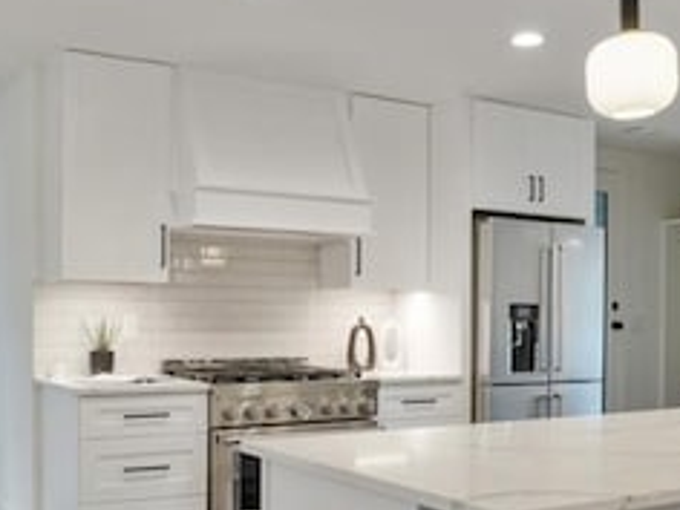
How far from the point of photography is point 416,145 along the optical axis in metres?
5.38

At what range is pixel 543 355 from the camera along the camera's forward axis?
544 centimetres

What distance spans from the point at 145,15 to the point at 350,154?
1.60 meters

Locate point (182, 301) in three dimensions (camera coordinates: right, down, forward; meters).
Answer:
(-0.87, 0.26, 4.96)

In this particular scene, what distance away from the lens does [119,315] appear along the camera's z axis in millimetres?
4727

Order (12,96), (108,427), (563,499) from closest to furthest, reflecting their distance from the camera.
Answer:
1. (563,499)
2. (108,427)
3. (12,96)

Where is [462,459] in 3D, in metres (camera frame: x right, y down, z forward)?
(0.28, 0.48, 2.15)

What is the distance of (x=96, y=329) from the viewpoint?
4618 mm

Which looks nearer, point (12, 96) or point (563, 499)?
point (563, 499)

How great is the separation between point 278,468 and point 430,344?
3136mm

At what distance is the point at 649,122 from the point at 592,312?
4.30 ft

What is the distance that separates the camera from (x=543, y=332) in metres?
5.44

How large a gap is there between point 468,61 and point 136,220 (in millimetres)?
1787

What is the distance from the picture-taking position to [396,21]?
12.8 ft

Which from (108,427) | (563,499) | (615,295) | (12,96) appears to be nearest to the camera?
(563,499)

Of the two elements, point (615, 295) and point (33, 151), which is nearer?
point (33, 151)

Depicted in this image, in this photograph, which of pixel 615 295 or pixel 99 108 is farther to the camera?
pixel 615 295

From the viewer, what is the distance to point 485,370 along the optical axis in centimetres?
524

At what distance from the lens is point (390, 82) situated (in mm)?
4971

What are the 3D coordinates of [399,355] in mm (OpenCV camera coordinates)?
(341, 617, 5583)

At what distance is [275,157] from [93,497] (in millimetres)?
1907

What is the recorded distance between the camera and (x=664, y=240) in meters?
7.38

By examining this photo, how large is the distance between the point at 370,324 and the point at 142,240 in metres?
1.72
